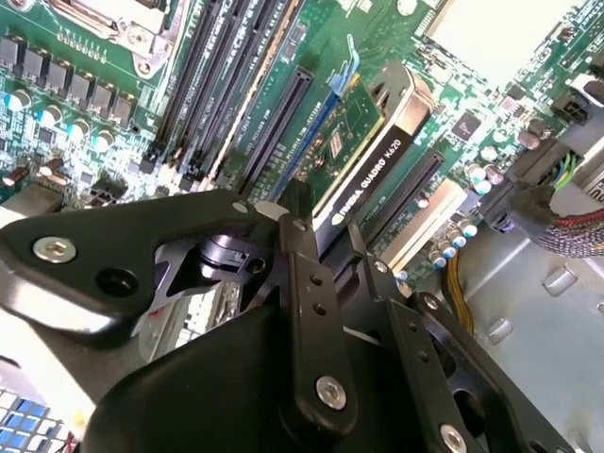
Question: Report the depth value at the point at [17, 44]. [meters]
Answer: 0.166

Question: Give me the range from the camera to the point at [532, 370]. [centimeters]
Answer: 16.8

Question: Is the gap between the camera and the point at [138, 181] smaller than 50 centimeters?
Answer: Yep

